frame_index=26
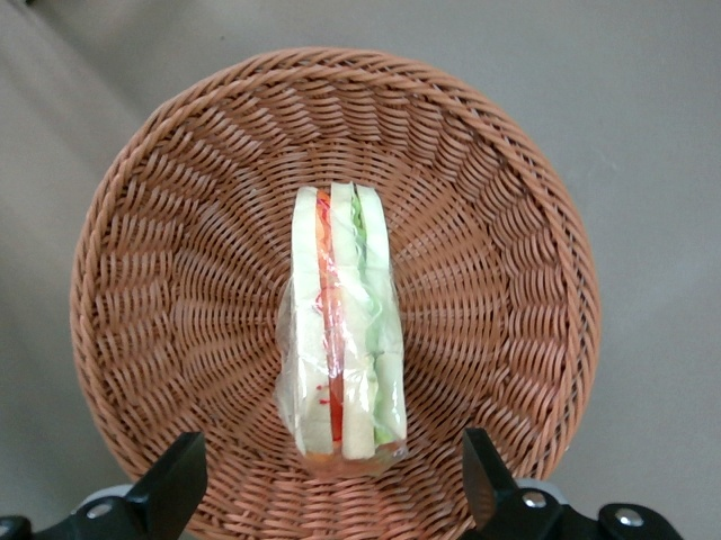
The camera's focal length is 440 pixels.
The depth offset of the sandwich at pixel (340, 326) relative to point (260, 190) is -9 centimetres.
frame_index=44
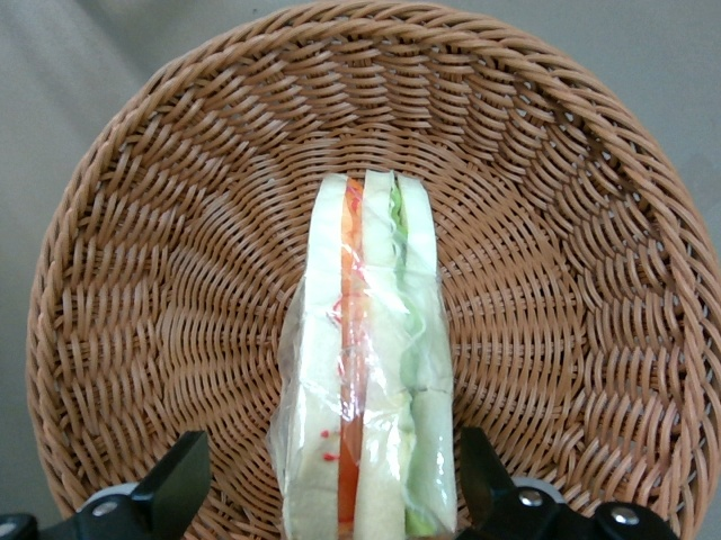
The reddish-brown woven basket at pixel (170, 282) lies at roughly 23 centimetres from the camera.
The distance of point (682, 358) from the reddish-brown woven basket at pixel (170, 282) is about 24 centimetres.
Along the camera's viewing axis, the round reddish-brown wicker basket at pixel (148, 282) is 23 centimetres out.
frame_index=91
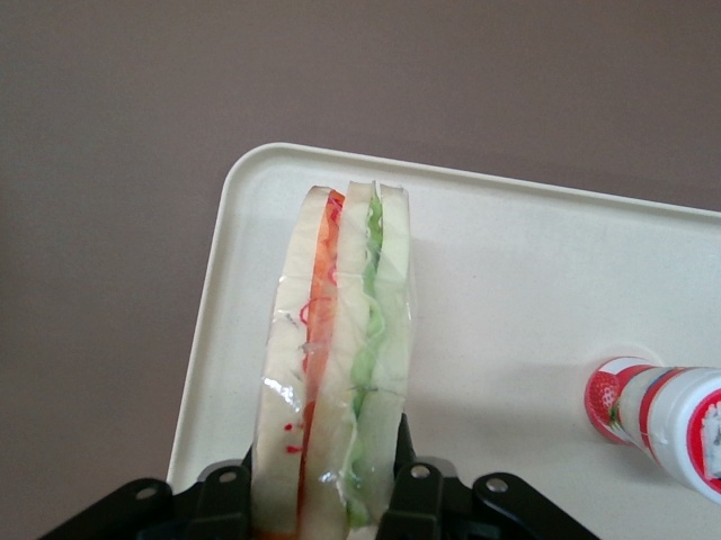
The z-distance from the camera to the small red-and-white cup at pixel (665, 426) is 18 centimetres.
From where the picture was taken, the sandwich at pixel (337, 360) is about 14 centimetres away.
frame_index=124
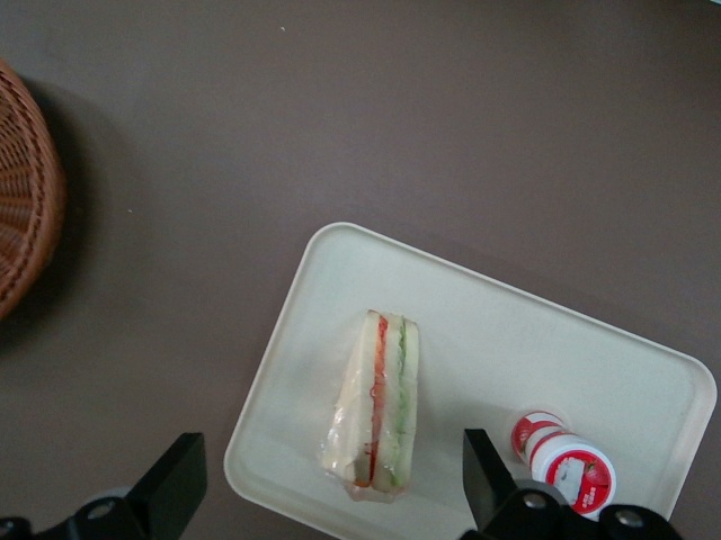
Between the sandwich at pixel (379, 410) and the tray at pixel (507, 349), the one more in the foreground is the sandwich.
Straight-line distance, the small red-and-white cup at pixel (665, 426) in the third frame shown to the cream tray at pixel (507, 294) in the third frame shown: 10 centimetres.
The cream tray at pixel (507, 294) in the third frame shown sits 26 centimetres from the camera.
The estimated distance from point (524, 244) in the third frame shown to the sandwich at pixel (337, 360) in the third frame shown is 17 centimetres.
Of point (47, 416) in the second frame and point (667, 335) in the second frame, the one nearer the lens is point (667, 335) in the second frame.
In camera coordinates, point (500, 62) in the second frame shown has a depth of 17 centimetres.
